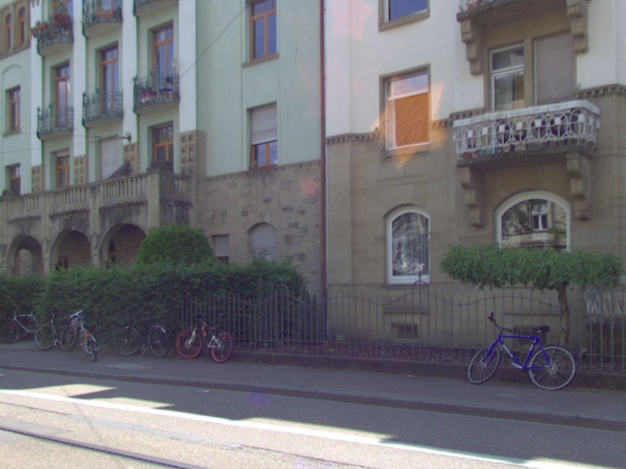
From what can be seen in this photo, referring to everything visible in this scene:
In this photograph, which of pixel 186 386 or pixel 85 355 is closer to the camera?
pixel 186 386

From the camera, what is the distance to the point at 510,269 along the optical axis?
12.6 meters

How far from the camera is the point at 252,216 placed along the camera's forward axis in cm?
2238

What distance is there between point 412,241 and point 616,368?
9.25 metres

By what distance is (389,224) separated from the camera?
19.8 metres

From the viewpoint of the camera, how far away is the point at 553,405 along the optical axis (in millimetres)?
9114

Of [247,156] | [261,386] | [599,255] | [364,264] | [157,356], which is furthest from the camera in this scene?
[247,156]

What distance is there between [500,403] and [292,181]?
13131mm

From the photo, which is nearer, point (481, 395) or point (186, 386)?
point (481, 395)

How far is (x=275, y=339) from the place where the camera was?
1581 cm

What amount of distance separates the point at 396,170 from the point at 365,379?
8.97 m

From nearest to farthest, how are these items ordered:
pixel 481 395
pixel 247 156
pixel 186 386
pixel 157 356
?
1. pixel 481 395
2. pixel 186 386
3. pixel 157 356
4. pixel 247 156

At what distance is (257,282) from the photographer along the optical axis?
1766cm

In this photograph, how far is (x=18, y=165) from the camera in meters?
31.3

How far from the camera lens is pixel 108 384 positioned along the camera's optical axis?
11.9 m

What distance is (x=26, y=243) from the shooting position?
28478 millimetres

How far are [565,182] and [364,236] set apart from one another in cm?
568

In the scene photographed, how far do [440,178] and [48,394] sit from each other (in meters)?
11.6

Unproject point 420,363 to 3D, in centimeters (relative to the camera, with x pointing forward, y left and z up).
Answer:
(1190, -181, -212)

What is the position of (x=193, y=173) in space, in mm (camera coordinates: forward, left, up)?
(23387, 3984, 1955)

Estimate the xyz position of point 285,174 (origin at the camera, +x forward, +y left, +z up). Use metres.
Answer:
(21.69, 0.88, 1.75)

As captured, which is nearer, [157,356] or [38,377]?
[38,377]

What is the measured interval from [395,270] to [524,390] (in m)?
9.72
